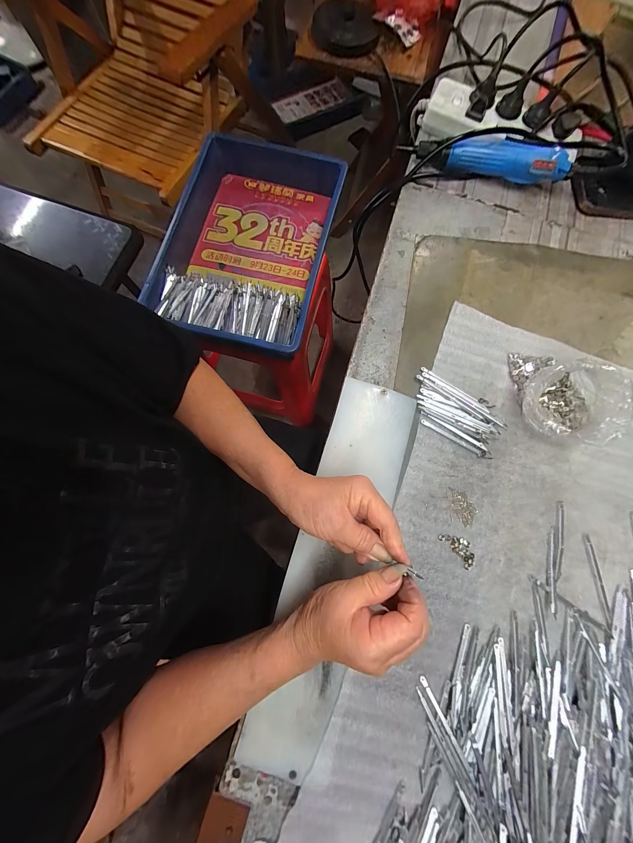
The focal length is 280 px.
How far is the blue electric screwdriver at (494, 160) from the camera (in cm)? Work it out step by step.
Edges: (417, 149), (572, 166)
Physical size parallel to the image plane ≈ 22.6 cm
Size in pixels = sqrt((572 - 417)^2 + (166 - 149)^2) = 156 px
Distance from the camera = focal length * physical size / size in pixels = 280 * 22.6 / 156 = 40.6 cm
